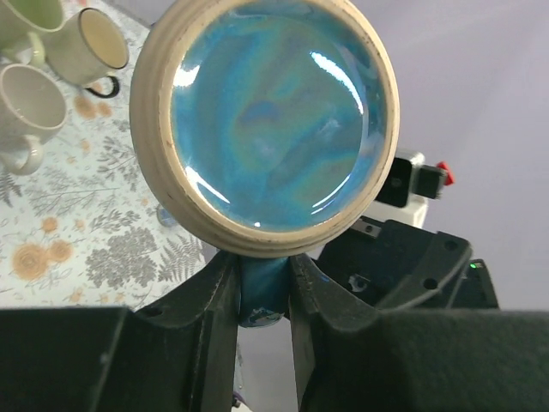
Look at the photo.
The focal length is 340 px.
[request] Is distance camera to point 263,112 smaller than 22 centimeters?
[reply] yes
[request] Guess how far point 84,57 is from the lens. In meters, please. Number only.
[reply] 0.482
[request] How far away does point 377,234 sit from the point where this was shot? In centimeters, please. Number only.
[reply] 25.1
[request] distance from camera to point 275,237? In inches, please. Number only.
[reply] 3.8
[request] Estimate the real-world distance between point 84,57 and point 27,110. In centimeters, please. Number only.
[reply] 12.6
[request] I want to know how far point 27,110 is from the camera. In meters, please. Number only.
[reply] 0.410
